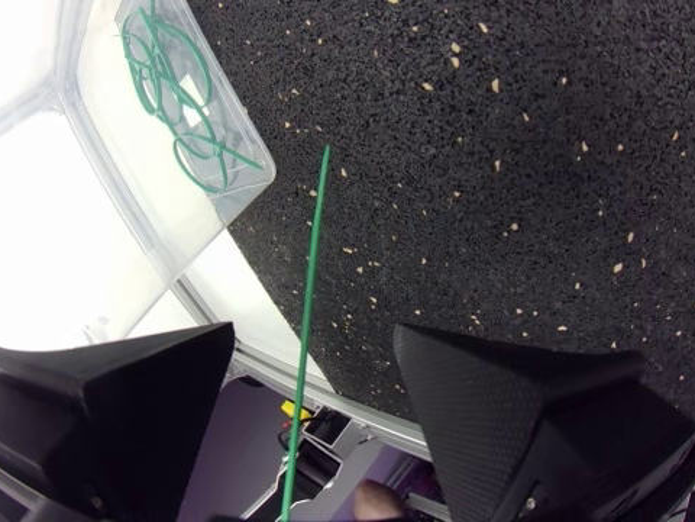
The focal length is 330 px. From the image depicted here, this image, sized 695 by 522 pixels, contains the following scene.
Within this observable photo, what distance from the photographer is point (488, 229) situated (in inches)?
6.52

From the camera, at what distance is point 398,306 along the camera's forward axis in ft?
0.839

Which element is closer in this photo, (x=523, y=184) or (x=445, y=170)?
(x=523, y=184)

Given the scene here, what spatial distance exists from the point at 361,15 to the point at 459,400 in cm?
15.7

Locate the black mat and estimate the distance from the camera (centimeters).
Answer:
(520, 174), 13.6 centimeters

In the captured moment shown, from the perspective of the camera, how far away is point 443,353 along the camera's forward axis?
0.267 feet

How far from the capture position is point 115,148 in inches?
9.27

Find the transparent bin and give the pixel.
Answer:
(107, 161)

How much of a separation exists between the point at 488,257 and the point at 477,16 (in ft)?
0.414

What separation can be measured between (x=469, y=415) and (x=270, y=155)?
8.13 inches

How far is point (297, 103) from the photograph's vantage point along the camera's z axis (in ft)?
0.589

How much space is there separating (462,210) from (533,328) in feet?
0.312

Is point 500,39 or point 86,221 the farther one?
point 86,221

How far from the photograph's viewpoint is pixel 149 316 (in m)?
0.611

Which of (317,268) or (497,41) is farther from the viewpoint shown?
(317,268)

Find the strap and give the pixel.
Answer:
(307, 306)

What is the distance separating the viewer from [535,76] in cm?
10.2

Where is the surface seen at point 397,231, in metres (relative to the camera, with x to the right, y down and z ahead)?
(0.032, -0.018, 0.205)

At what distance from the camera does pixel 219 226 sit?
20.2 cm

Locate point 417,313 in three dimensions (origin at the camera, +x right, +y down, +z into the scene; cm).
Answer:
(5.4, 4.1, 24.8)
